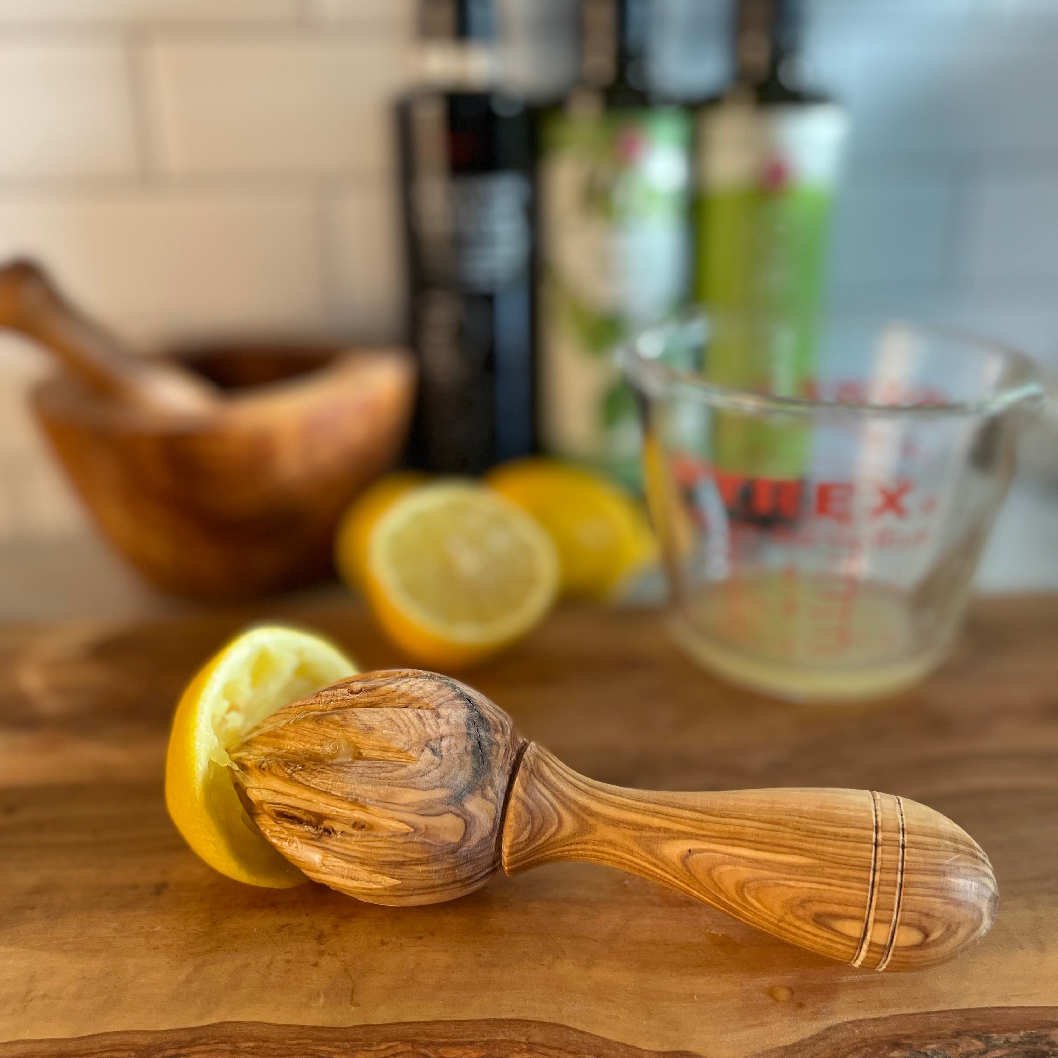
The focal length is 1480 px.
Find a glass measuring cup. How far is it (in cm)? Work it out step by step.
Position in the image: (824, 492)
Opposite edges: (789, 698), (853, 321)
Apparent span = sqrt((853 - 789)^2 + (698 - 321)^2) = 382 px
Real span: about 10.9 cm
Depth = focal length * real span / apparent span = 1480 * 10.9 / 382 = 42.2 cm
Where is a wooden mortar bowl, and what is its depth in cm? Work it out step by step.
Position in the image: (235, 462)
Opposite edges: (83, 497), (406, 421)
Apparent span = sqrt((406 - 83)^2 + (497 - 421)^2) = 332 px
Real span: about 10.3 cm
Depth = focal length * real span / apparent span = 1480 * 10.3 / 332 = 45.9 cm
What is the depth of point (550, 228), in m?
0.494
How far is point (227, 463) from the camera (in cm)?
43.8
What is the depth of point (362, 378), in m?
0.465
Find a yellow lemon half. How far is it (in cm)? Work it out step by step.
Position in the image: (222, 726)
Opposite edges: (207, 861), (273, 626)
Apparent span = sqrt((273 - 207)^2 + (861 - 626)^2) = 244 px
Real span: about 5.4 cm
Depth = focal length * real span / apparent span = 1480 * 5.4 / 244 = 32.8 cm
